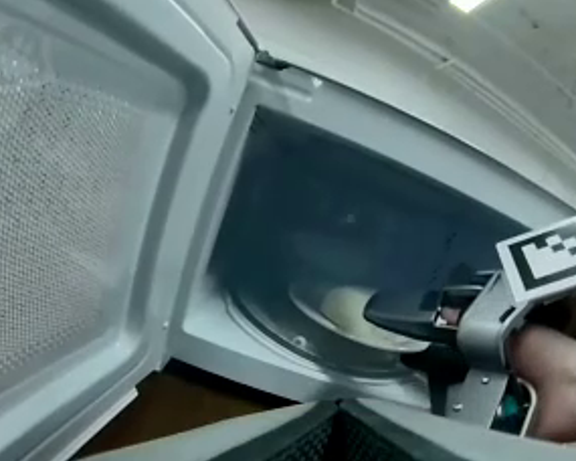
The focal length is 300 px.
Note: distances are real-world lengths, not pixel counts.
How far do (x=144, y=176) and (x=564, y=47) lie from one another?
4.444 m

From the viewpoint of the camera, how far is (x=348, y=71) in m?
3.139

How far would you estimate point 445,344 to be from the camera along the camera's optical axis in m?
0.187

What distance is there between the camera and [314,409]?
96 mm

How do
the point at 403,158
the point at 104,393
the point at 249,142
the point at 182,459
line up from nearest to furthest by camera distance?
the point at 182,459 → the point at 104,393 → the point at 403,158 → the point at 249,142

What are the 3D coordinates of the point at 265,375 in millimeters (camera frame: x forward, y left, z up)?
(231, 20, -115)

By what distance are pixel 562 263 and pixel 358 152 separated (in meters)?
0.154

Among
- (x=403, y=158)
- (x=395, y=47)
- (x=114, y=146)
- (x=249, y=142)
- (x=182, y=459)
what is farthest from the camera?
(x=395, y=47)

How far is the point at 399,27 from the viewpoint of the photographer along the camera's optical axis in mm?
2779

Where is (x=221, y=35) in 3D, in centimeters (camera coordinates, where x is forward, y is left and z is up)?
(14.2, 3.6, 9.8)

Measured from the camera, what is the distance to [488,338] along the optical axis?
0.465 ft

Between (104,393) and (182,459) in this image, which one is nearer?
(182,459)

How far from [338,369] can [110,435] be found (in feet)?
0.604

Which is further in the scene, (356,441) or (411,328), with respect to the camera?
(411,328)

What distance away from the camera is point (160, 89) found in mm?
138

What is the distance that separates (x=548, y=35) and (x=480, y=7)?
0.873 meters

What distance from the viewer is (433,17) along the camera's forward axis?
2732 millimetres

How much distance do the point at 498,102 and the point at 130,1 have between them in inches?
159.53

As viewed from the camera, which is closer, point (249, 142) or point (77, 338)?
point (77, 338)

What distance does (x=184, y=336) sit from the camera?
231mm

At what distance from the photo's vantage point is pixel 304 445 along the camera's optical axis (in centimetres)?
8.1

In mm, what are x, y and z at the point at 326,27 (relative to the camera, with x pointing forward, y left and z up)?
(3053, -353, 2254)

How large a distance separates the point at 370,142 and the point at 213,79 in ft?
0.354
